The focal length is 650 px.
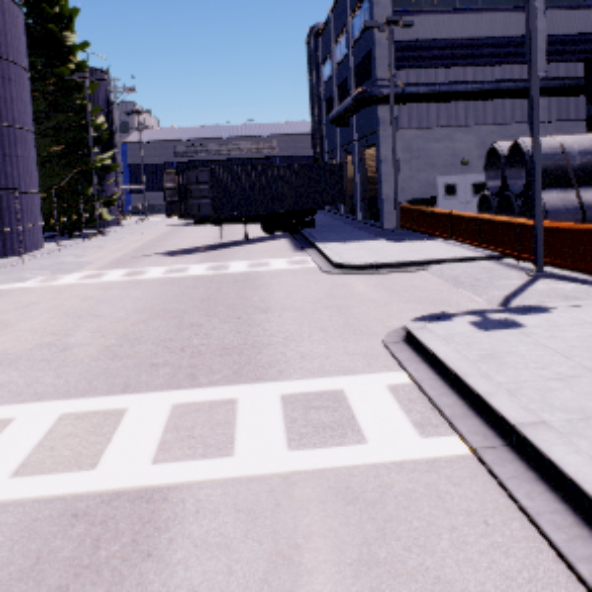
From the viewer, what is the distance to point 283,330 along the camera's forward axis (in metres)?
12.4

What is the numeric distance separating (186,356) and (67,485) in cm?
456

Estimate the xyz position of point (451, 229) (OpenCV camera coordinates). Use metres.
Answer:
(5.86, -2.62, 23.91)

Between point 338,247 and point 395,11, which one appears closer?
point 338,247

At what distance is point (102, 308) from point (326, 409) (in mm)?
9522

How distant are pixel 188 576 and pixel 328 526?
117 cm

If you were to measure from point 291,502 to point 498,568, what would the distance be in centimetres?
186

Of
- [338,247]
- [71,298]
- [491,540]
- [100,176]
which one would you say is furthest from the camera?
[100,176]

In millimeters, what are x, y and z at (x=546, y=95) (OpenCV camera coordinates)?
(12669, -10210, 31357)

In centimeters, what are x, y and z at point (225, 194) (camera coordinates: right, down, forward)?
(-319, -476, 2926)

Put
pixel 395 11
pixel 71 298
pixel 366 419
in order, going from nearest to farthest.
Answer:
pixel 366 419, pixel 71 298, pixel 395 11

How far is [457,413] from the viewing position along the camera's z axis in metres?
7.44

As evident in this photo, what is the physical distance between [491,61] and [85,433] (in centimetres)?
3057

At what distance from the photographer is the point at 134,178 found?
77424mm

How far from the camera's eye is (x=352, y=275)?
736 inches

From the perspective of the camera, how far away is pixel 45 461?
7.11 metres

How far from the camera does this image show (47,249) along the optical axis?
109 ft

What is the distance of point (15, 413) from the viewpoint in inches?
343

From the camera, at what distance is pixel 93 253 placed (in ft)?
101

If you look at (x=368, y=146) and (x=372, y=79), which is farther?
(x=368, y=146)

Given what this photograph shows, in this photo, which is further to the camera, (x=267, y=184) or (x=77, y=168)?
(x=77, y=168)

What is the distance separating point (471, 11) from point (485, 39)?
1606mm

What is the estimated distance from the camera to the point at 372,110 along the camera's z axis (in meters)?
34.2
